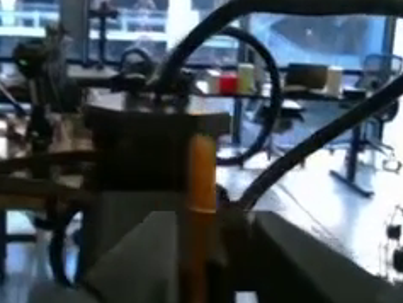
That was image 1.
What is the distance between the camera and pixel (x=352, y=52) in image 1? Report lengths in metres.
4.64

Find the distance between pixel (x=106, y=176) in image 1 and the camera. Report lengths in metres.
0.24

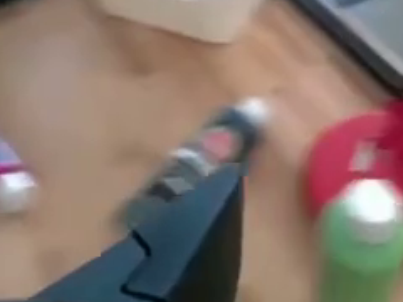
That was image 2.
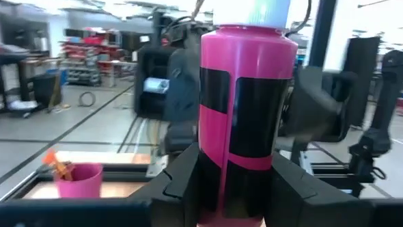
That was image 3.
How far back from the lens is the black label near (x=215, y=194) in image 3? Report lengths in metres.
0.08

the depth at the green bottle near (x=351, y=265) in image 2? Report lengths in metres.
0.29

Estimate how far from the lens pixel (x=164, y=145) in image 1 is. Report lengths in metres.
0.23

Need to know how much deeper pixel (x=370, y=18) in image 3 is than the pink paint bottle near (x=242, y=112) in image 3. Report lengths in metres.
4.00

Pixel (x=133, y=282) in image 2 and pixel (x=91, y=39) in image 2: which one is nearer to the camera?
pixel (x=133, y=282) in image 2

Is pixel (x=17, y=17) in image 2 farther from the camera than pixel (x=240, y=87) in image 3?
Yes

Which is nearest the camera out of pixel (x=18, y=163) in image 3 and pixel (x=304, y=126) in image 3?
pixel (x=304, y=126) in image 3

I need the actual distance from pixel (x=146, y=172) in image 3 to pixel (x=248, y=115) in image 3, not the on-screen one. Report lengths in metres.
0.63

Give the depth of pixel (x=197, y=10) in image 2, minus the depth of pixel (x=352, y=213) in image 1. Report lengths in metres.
-3.32

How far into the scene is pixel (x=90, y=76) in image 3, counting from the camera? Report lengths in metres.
4.94

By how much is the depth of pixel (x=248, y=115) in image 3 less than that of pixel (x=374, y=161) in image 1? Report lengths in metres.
5.02

